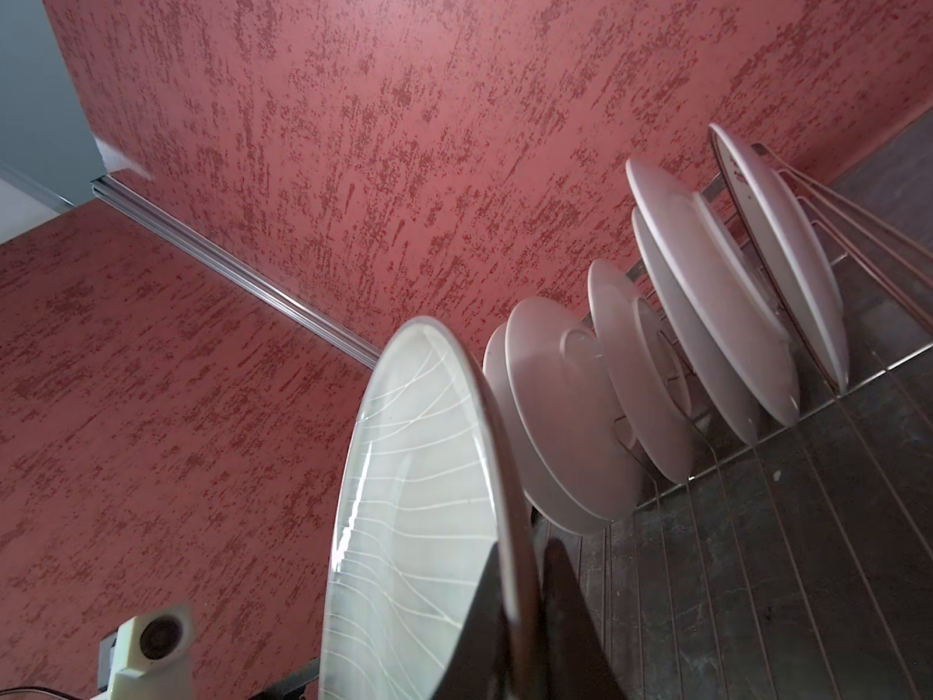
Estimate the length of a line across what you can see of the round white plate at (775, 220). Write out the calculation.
Actual size ≈ 13.0 cm
Edge pixels: (729, 131), (848, 362)
Apparent size = √((848 - 729)² + (362 - 131)²) = 260 px
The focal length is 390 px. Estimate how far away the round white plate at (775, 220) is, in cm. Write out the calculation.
Distance from the camera = focal length · actual size / apparent size = 390 · 13.0 / 260 = 19.5 cm
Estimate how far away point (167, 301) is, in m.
0.767
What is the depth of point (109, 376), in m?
0.672
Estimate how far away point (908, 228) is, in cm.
29.9
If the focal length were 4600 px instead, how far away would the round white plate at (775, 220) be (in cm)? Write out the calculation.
Distance from the camera = focal length · actual size / apparent size = 4600 · 13.0 / 260 = 230.0 cm
